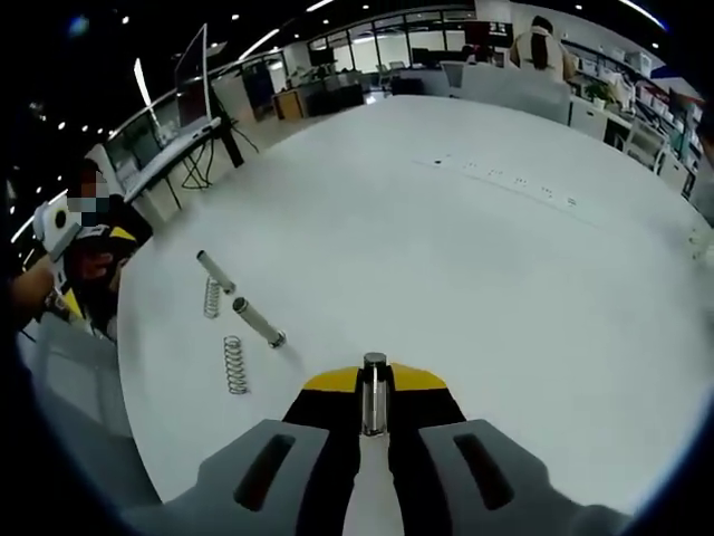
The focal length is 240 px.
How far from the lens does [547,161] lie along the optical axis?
318mm

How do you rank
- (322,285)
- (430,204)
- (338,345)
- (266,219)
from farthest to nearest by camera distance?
(266,219) → (430,204) → (322,285) → (338,345)

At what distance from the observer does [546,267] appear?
0.181 m

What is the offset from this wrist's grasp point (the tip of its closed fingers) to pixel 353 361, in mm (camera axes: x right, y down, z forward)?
(-14, 10, 38)

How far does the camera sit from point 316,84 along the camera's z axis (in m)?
3.630

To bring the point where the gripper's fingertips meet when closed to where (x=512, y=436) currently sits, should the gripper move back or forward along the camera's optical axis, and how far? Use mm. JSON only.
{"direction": "back", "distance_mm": 24}

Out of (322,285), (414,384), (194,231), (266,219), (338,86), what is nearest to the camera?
(414,384)

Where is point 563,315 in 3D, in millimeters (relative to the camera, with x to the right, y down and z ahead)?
(169, 44, 146)

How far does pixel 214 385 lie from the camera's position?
159 millimetres

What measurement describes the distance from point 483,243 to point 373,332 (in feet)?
0.455

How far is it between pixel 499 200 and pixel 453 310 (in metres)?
0.173

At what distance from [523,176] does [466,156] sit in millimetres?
105

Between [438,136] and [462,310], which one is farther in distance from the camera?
[438,136]

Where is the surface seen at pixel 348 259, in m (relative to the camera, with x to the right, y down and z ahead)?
(-0.017, -0.004, 0.232)

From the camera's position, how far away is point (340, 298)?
0.203 metres

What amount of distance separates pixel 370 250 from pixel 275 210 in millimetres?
180

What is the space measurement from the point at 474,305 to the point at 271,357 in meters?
0.171

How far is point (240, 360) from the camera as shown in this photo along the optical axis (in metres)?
0.175

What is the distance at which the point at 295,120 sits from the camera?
4020 mm

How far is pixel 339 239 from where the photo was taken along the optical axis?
255mm

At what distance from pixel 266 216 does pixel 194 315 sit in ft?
0.571

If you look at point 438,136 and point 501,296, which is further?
point 438,136

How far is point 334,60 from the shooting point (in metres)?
3.365

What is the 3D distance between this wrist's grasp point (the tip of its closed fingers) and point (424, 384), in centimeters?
4.7

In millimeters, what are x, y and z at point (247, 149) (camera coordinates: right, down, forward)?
(-1919, -1842, 3152)

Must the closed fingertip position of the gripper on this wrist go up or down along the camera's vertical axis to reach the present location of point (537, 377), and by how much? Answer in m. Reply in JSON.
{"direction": "down", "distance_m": 0.021}

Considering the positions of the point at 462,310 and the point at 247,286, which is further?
the point at 247,286
